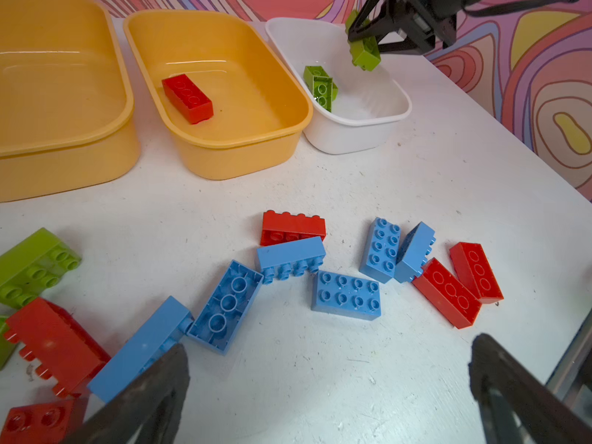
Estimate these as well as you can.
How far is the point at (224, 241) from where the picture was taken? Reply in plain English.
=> The point at (224, 241) sits about 25.7 centimetres away.
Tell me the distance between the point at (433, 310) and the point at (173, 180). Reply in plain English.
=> That's roughly 31.5 centimetres.
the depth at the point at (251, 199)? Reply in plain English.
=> Close to 28.9 centimetres.
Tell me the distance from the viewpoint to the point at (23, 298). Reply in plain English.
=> I'd estimate 19.2 centimetres.
